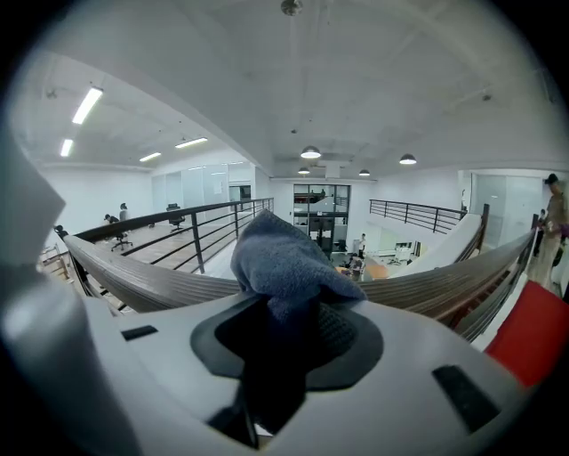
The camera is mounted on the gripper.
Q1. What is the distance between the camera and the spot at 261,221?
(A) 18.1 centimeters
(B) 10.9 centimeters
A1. B

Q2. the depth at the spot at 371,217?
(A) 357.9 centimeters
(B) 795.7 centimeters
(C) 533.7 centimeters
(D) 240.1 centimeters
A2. B

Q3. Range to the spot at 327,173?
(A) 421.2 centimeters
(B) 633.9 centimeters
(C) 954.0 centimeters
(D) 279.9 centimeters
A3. B

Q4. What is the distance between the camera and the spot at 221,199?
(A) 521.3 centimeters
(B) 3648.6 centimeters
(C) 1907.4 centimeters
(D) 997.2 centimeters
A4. A

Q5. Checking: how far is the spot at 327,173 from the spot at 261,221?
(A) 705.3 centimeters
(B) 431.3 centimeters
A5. A

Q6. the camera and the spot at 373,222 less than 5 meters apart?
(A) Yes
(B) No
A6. B

